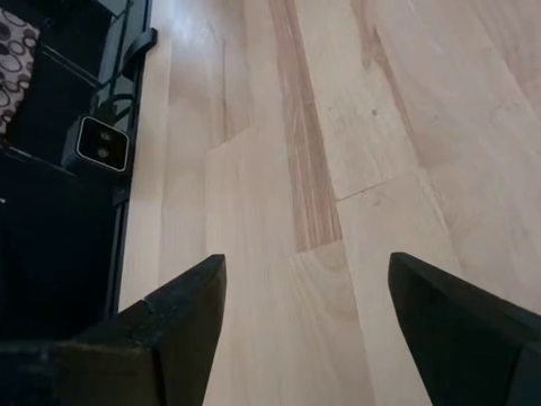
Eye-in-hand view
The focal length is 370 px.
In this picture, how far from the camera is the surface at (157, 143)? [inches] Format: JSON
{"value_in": 12.6}
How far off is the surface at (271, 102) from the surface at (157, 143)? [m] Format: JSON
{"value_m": 0.124}
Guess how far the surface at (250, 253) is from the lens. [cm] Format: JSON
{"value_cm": 21.3}
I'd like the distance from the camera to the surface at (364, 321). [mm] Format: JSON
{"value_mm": 160}
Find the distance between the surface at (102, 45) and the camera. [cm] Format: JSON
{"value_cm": 308.7}
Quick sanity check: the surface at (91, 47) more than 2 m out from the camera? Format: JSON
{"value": true}
